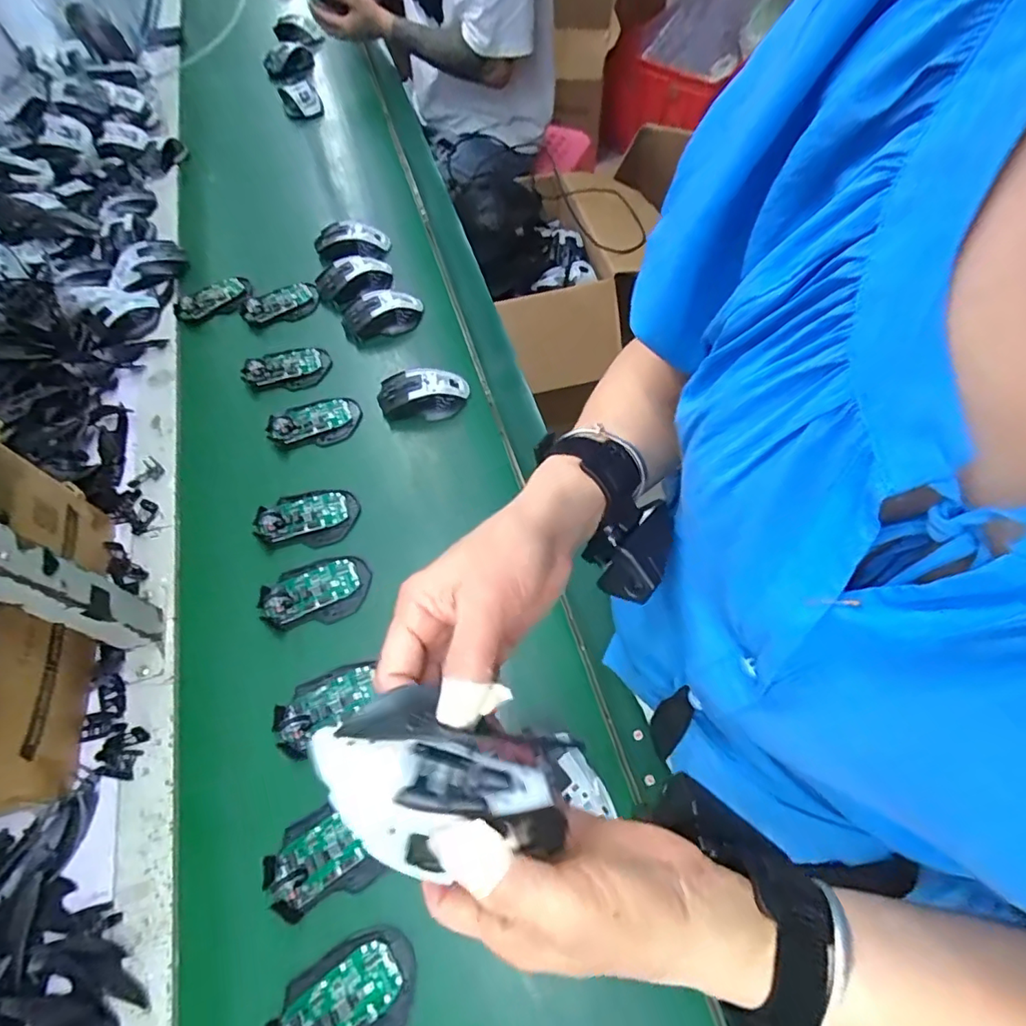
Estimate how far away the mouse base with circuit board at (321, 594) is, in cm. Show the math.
Opposite edges: (257, 609), (371, 578)
True span ≈ 12.7 cm
Span in pixels = √((371 - 257)² + (609 - 578)²) = 118 px
Focal length ≈ 540 px
Distance from the camera = focal length × true span / span in pixels = 540 × 12.7 / 118 = 58.1 cm
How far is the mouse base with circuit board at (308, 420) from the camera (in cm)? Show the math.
Opposite edges: (267, 438), (362, 413)
True span ≈ 12.6 cm
Span in pixels = √((362 - 267)² + (438 - 413)²) = 98 px
Distance from the camera = focal length × true span / span in pixels = 540 × 12.6 / 98 = 69.4 cm
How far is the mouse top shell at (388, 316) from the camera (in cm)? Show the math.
Opposite edges: (342, 322), (423, 306)
True span ≈ 12.0 cm
Span in pixels = √((423 - 342)² + (322 - 306)²) = 83 px
Distance from the camera = focal length × true span / span in pixels = 540 × 12.0 / 83 = 78.1 cm
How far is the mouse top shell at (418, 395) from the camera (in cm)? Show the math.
Opposite edges: (377, 396), (470, 393)
True span ≈ 12.2 cm
Span in pixels = √((470 - 377)² + (396 - 393)²) = 93 px
Distance from the camera = focal length × true span / span in pixels = 540 × 12.2 / 93 = 70.8 cm
